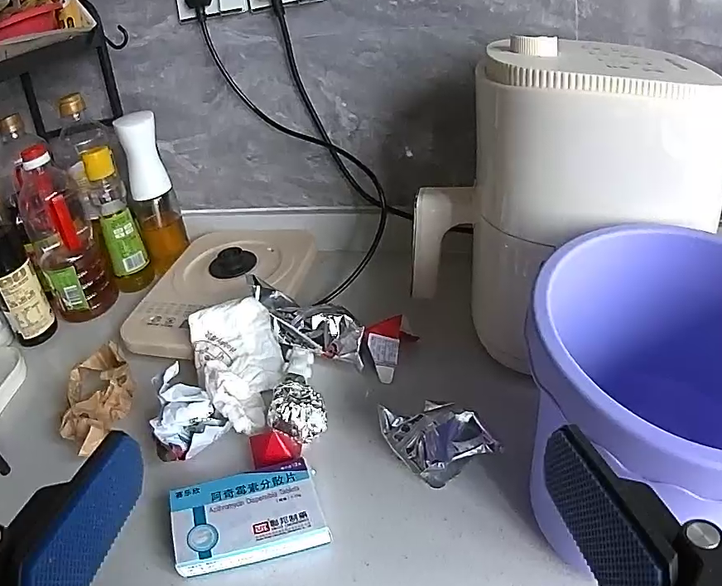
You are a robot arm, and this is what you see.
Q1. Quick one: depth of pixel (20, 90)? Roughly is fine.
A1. Around 56cm

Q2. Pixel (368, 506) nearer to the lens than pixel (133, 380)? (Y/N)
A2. Y

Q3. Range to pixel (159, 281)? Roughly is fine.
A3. Around 56cm

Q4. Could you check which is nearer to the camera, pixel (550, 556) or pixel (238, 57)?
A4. Pixel (550, 556)

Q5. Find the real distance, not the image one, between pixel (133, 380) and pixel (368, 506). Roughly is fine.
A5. Around 25cm

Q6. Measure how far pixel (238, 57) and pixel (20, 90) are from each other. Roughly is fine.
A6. Around 35cm

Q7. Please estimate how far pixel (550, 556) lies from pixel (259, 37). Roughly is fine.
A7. Around 56cm

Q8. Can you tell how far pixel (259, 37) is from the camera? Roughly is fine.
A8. Around 51cm

